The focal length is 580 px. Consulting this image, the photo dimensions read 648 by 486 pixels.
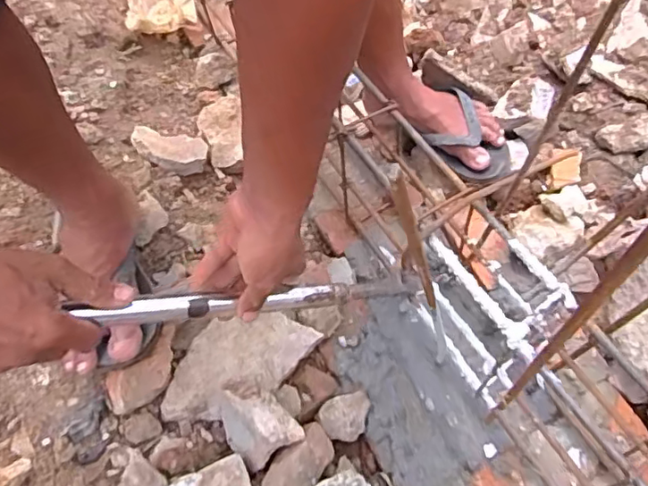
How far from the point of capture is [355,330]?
0.760m

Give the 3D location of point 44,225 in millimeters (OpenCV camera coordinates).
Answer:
(-322, -26, 742)

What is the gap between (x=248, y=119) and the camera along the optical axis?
1.478ft

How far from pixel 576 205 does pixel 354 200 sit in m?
0.318

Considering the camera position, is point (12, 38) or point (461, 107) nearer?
point (12, 38)

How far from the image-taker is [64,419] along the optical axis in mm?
658

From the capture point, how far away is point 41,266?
0.487 meters

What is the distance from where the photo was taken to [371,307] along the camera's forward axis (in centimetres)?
79.1

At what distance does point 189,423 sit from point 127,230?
22.7 centimetres

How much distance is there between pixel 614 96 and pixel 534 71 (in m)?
0.134

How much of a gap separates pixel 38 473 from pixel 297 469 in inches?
9.73

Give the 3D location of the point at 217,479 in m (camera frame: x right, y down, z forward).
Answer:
(-0.098, 0.228, 0.617)

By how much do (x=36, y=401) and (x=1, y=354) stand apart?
0.720ft

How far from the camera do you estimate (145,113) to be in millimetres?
945

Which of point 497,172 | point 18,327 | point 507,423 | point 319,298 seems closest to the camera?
point 18,327

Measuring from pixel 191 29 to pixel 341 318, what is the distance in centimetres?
60.0

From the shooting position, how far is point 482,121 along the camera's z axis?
0.813m

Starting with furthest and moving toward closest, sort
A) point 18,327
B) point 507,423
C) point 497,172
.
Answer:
point 497,172 → point 507,423 → point 18,327

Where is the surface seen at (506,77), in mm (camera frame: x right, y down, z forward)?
(294, -267, 881)

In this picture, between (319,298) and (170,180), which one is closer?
(319,298)

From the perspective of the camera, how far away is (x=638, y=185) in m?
0.746

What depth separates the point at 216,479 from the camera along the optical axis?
2.026 feet

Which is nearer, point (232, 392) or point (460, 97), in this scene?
point (232, 392)
